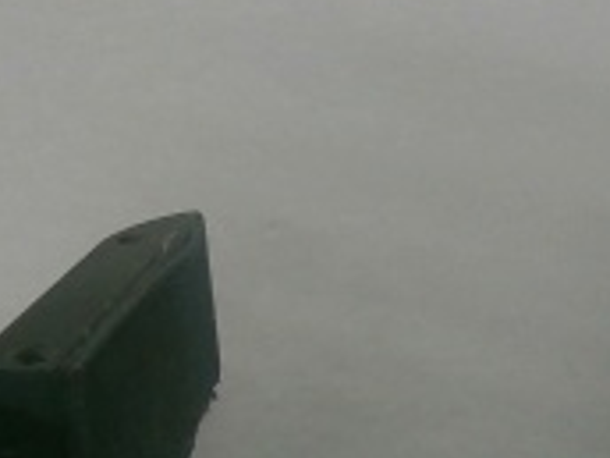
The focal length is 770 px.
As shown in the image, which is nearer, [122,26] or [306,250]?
[306,250]

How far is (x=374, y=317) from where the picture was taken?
12.0cm

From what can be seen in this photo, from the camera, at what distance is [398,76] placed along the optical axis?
0.143m

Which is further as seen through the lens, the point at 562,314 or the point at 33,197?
the point at 33,197

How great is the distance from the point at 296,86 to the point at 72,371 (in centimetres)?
9.0

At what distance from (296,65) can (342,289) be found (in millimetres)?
47

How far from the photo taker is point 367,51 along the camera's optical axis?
14.7cm

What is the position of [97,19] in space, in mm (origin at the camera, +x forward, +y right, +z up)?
(159, -39, 40)

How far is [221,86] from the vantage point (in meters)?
0.147

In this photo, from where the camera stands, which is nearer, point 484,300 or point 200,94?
point 484,300

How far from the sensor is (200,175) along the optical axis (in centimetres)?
13.8

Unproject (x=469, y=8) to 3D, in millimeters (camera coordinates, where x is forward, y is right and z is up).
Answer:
(150, 33, 43)

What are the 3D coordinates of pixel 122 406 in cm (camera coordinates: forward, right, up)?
(7.2, -1.6, -1.6)

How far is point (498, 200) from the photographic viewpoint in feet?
0.418

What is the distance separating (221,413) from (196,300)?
0.033m

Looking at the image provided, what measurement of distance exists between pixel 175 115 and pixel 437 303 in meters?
0.059

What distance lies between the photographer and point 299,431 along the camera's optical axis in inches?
4.42

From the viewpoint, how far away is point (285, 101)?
0.471 feet

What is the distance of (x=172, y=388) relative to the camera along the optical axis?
82mm
